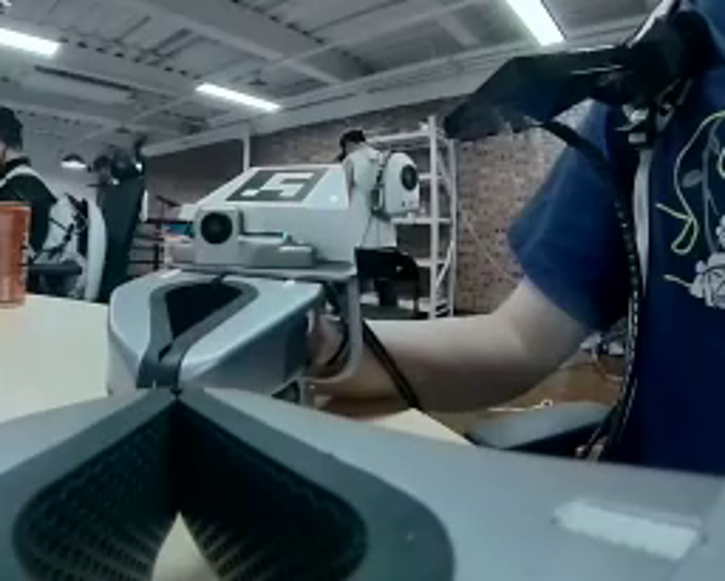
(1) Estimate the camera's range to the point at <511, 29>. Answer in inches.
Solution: 156.7 in
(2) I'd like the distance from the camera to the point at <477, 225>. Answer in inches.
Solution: 184.0 in
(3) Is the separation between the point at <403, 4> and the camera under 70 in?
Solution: No
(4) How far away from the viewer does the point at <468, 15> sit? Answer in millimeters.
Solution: 3636 mm
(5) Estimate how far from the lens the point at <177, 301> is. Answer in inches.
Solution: 7.2 in
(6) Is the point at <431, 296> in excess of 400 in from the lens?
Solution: No
